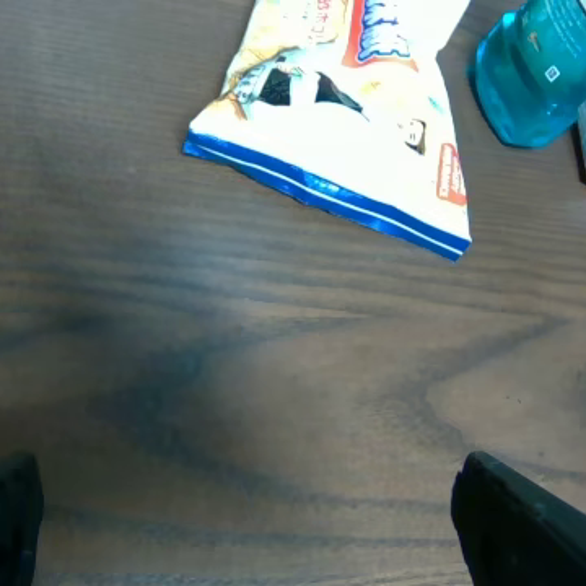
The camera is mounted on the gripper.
Prompt: How far is the bottle at (560, 43) from the end effector fingertips?
(A) 0.275 meters (B) 1.045 meters (C) 0.536 meters
Response: (A) 0.275 meters

